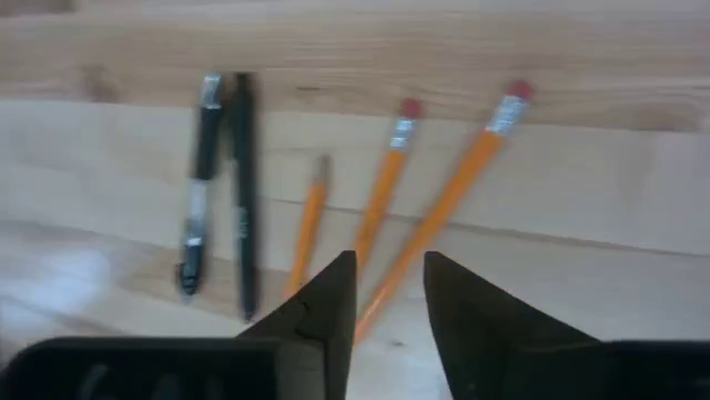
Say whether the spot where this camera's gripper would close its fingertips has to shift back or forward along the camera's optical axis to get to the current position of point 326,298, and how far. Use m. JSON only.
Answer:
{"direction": "back", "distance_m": 0.037}

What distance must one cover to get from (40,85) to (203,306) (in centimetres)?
16.2

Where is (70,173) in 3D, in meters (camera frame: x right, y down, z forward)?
(-0.183, -0.018, 0.230)

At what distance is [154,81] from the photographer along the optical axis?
0.179 m

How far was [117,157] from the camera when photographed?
21.0 centimetres

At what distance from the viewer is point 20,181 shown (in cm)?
25.1

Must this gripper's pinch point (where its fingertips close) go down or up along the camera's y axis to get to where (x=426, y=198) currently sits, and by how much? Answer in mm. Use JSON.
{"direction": "up", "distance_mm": 20}

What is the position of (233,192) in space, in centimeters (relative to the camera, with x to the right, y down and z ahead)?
(-6.5, -0.5, 19.1)

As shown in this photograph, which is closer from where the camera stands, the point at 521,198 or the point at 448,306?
the point at 448,306

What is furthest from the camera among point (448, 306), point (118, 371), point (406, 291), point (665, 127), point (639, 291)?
point (406, 291)

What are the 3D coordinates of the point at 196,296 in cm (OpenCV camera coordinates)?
(-10.4, 6.2, 23.7)

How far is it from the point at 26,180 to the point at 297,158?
216 mm

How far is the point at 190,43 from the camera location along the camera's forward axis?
164 millimetres

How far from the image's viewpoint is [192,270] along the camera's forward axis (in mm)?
214

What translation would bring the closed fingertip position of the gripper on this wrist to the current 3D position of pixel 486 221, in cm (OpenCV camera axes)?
(4.5, -1.0, 4.3)

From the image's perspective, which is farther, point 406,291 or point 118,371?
point 406,291

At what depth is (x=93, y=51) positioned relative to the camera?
0.605 ft

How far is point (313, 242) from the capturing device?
18.6 cm

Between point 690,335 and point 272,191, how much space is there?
189mm

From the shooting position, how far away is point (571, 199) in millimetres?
137

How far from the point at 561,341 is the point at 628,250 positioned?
109mm

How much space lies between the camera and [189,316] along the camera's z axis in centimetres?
24.9

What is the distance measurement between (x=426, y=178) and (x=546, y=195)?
47 millimetres

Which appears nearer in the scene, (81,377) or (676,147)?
(81,377)

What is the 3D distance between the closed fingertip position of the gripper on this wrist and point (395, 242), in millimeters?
62

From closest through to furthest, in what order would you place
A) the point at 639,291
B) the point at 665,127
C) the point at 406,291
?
the point at 665,127 < the point at 639,291 < the point at 406,291

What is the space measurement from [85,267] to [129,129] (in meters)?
0.136
